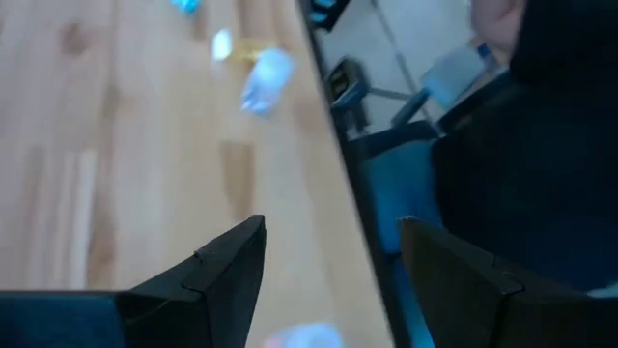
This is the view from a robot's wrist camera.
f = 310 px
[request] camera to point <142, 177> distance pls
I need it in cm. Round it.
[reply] Estimated at 24 cm.
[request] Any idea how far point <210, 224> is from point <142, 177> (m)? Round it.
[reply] My estimate is 0.06 m.
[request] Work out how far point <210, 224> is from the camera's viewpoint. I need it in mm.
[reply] The camera is 246 mm from point <210, 224>.
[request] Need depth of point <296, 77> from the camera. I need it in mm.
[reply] It's about 375 mm away.
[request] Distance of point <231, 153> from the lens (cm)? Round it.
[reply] About 29 cm from the camera.
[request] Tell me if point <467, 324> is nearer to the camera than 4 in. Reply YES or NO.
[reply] YES
